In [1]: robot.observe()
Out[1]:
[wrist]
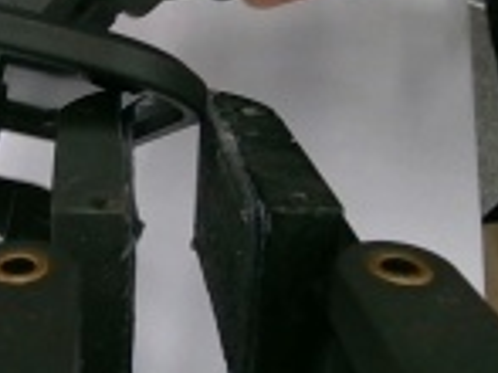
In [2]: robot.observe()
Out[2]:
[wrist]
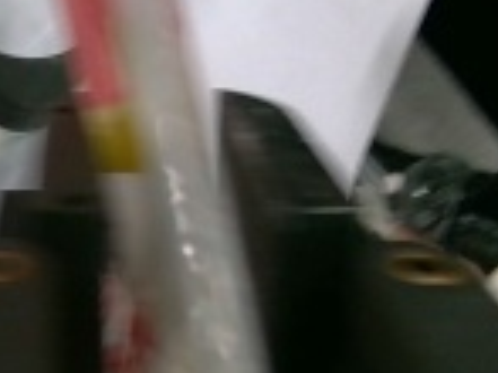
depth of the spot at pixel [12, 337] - 2.5 inches
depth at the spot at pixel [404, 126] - 58.0 inches
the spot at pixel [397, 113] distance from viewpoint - 57.7 inches
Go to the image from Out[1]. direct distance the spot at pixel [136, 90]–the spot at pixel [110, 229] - 1.4 inches
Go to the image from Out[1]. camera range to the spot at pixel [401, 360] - 2.6 inches
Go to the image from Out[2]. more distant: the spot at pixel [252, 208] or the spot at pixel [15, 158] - The spot at pixel [15, 158]
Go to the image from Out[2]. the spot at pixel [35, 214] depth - 3.2 inches
